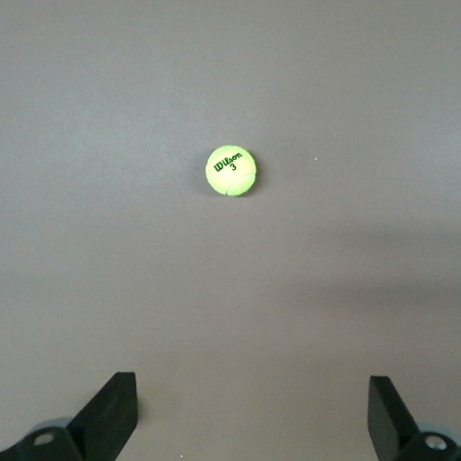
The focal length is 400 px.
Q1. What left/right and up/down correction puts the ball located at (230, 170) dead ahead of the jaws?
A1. 53 mm left, then 133 mm up

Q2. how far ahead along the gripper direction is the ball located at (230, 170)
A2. 369 mm

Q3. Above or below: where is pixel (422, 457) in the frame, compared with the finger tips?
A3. below

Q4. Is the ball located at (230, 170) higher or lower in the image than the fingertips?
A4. higher

